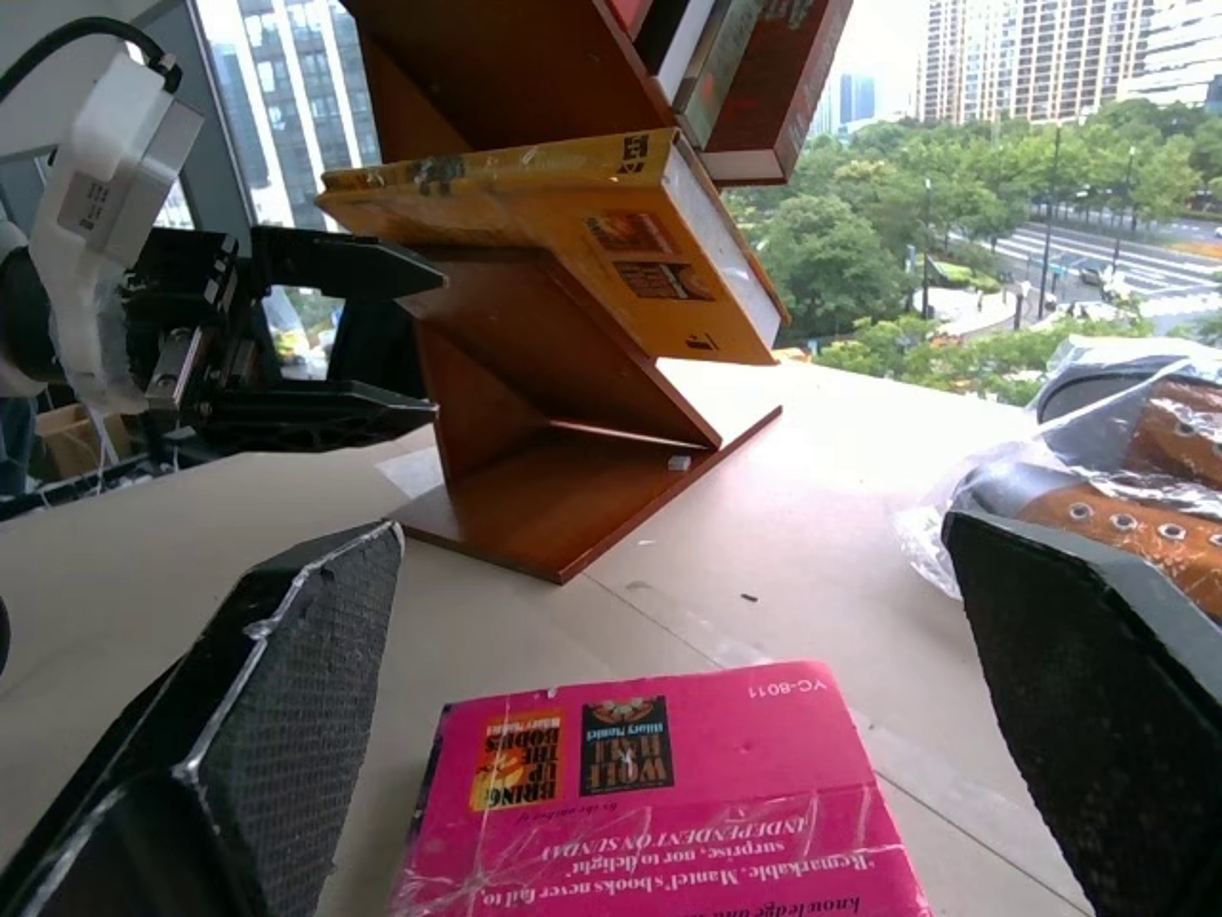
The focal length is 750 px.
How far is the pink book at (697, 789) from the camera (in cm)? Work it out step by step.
Actual size: about 14.5 cm
Opposite edges: (422, 789), (877, 789)
Size in the image = 877 - 422 = 455 px
Distance = focal length * actual size / size in the image = 750 * 14.5 / 455 = 23.9 cm
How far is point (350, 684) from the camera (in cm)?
8.3
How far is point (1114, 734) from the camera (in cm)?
6.8
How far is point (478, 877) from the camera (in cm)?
21.5
